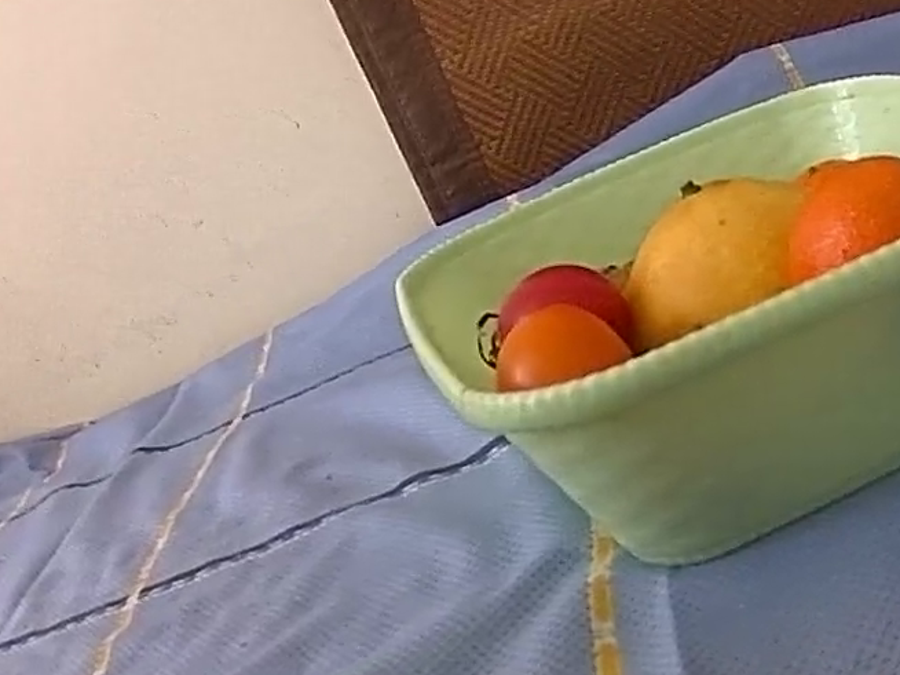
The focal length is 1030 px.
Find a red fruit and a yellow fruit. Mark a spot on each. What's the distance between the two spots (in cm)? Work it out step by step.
Red fruit: at (584, 288), depth: about 23.0 cm
Yellow fruit: at (713, 256), depth: about 21.5 cm
Difference in the image plane: about 2.8 cm
Depth difference = 23.0 - 21.5 = 1.5 cm
Total distance = sqrt(difference in the image plane^2 + depth difference^2) = sqrt(2.8^2 + 1.5^2) = 3.2 cm
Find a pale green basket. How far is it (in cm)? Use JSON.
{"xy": [691, 449], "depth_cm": 19.0}
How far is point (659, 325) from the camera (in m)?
0.22
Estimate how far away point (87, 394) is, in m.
0.58
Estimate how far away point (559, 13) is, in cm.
47.3
